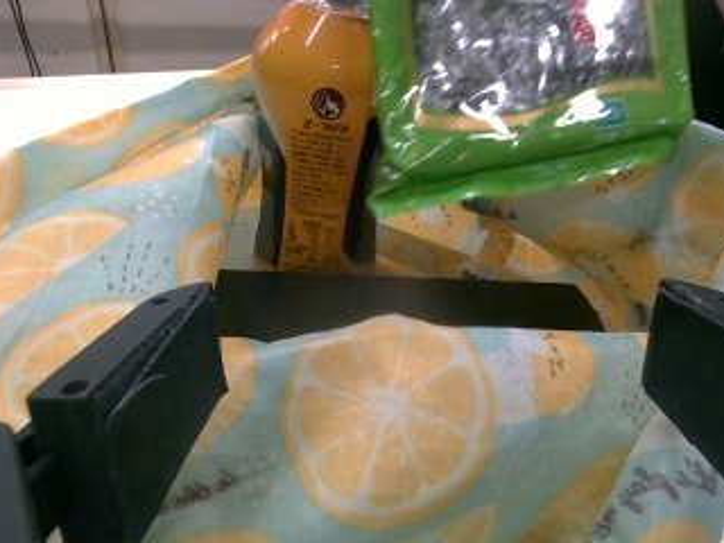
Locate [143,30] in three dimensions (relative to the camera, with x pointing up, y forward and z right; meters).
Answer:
(0.679, 1.405, -0.613)

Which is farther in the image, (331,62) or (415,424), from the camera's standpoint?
(331,62)

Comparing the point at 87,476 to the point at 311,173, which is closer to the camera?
the point at 87,476

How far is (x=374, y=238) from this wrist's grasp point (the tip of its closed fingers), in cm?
10.7

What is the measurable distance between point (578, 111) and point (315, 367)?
0.361ft

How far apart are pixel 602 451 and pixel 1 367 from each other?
13.1cm

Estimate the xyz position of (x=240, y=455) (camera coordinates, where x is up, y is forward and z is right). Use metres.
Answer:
(-0.036, 0.098, -0.024)

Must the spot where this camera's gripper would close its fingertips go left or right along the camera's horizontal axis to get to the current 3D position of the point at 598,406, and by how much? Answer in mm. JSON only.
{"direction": "right", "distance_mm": 37}

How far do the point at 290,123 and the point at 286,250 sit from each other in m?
0.056

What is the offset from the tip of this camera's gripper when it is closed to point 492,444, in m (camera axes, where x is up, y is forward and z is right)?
(-0.033, 0.000, 0.015)

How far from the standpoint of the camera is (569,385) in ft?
0.347

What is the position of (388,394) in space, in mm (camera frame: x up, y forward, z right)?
(-25, 101, 5)

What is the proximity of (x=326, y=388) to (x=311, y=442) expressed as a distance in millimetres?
17

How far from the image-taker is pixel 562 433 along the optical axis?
118 millimetres

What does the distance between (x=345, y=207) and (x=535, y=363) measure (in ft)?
0.355

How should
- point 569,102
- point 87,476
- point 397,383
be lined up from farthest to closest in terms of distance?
1. point 569,102
2. point 397,383
3. point 87,476

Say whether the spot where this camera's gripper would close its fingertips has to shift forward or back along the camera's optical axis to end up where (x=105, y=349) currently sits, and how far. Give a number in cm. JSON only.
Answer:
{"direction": "back", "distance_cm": 4.2}

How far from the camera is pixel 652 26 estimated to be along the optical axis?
0.148 metres

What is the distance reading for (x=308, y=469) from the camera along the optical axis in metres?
0.111

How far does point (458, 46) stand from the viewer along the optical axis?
145 mm

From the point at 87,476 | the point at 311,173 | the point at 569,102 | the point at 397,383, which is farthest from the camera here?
the point at 311,173

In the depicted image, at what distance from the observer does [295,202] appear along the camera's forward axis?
19.4cm

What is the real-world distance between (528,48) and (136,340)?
5.33 inches

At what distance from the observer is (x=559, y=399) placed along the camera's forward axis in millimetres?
108

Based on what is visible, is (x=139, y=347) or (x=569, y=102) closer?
(x=139, y=347)

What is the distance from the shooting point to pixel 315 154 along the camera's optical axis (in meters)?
0.178

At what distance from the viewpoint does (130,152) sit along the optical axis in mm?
176
